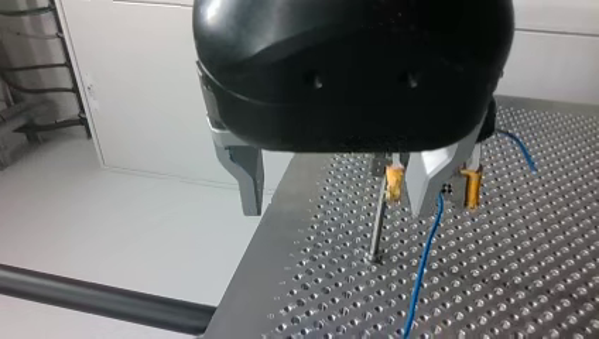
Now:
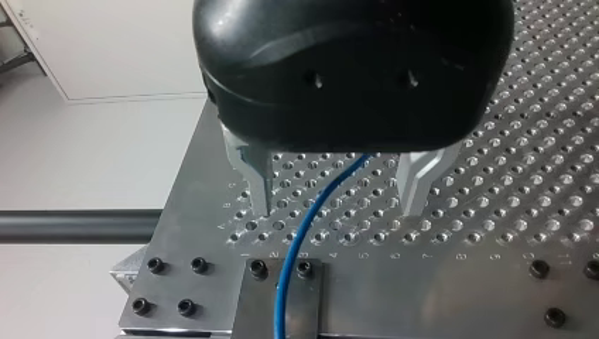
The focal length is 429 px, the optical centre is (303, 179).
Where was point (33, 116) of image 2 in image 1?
[68, 174]
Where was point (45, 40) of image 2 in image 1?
[103, 112]
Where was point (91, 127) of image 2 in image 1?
[119, 196]
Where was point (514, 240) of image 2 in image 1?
out of view
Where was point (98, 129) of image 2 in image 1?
[126, 198]
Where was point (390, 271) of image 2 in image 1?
out of view
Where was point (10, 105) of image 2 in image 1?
[50, 160]
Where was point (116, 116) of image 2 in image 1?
[145, 190]
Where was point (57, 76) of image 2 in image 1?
[102, 144]
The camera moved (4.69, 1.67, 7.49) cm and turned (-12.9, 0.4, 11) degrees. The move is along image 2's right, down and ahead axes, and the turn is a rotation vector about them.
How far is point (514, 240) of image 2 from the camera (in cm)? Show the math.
In image 1: out of view, so can't triangulate
Estimated depth ≈ 27.4 cm
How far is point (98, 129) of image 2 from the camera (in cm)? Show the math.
In image 1: (126, 198)
Lens distortion: small
With the camera's turn undone = (126, 198) rotated by (12.9, -0.4, -11) degrees = (119, 135)
Shift in x = 119 - 98 = 21 px
Pixels from centre = 119 - 303 = -184 px
Depth = (focal length * move right - pixels from centre * move ahead) / shift = (429 * 4.69 - (-184) * 7.49) / 21 = (2012.01 - (-1378.16)) / 21 = 3390.17 / 21 = 161.4 cm
